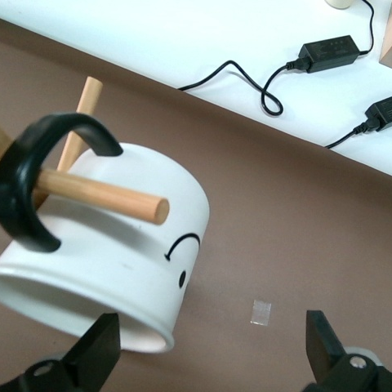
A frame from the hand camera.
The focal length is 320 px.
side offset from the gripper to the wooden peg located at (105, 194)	left: 0.034m
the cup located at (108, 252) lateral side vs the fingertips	left
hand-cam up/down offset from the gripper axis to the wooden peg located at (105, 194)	up: 0.068m
